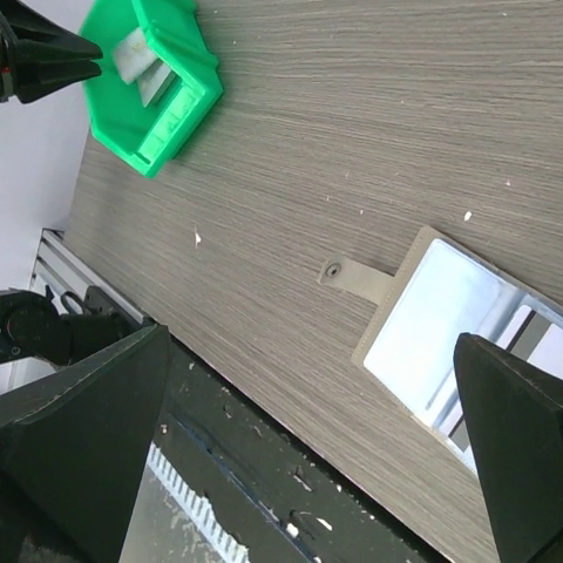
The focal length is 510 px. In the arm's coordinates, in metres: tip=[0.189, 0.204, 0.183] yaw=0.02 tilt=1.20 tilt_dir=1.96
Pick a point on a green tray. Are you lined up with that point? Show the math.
Green tray: pixel (170, 126)
Where the gripper would land if lowered vertically: (528, 354)
Gap right in the picture ≈ -0.296 m
Gap up in the picture ≈ 0.214 m
Picture right, in the arm's axes = (cos(yaw), sin(yaw)) = (cos(0.02), sin(0.02)) = (1.000, 0.020)
Picture up, in the arm's axes = (-sin(yaw), cos(yaw)) = (-0.020, 1.000)
Move = gap right · picture right + gap up · picture up = -0.296 · (1.000, 0.020) + 0.214 · (-0.020, 1.000) = (-0.300, 0.208) m
Target = tip + move = (0.189, 0.204) + (-0.300, 0.208) = (-0.111, 0.412) m
Length of the move = √((-0.300)² + 0.208²) = 0.365 m
Lined up (within 0.02 m)? 0.365 ≥ 0.02, so no
